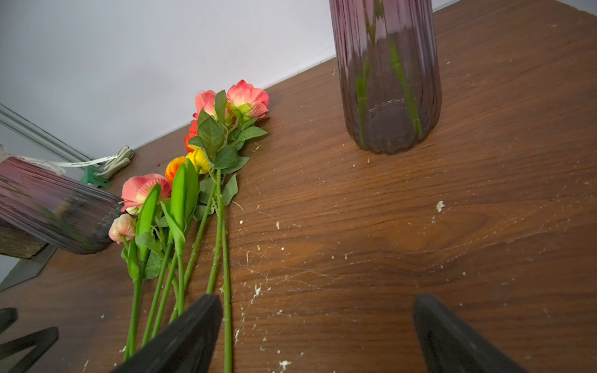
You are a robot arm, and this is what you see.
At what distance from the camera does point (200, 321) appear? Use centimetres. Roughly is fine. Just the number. 8
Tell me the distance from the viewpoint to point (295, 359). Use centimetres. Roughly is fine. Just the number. 16
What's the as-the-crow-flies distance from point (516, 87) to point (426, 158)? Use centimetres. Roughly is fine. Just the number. 12
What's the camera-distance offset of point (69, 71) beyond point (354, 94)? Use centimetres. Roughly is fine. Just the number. 29
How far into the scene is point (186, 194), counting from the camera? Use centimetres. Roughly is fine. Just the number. 30
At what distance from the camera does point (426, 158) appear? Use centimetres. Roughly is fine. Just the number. 22
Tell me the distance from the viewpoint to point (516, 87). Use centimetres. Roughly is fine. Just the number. 22
